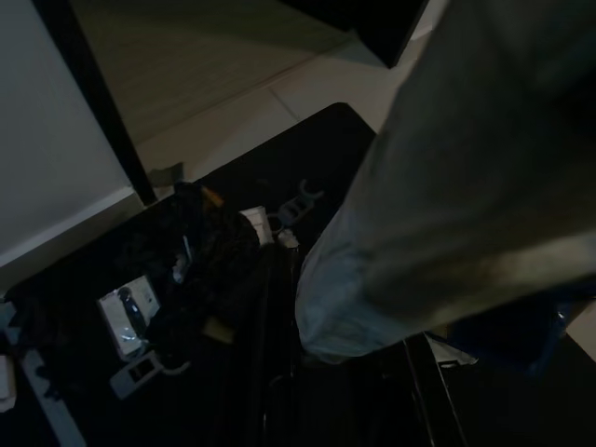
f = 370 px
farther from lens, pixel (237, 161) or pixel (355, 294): Pixel (237, 161).
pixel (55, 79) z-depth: 18.7 inches.
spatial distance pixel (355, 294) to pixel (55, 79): 21.9 inches.
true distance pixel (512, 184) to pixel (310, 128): 36.9 inches.
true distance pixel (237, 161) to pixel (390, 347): 34.5 inches.
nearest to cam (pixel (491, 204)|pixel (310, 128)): Pixel (491, 204).
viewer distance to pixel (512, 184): 2.6 inches.
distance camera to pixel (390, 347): 2.8 inches.
